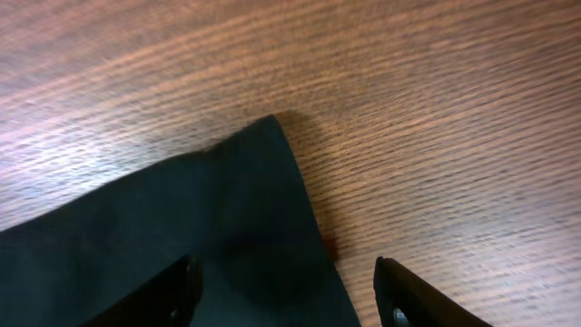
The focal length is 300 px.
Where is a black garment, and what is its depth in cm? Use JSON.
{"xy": [214, 205], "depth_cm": 10.9}
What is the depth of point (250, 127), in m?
0.105
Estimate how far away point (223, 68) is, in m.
0.104
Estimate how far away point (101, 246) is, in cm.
11.5
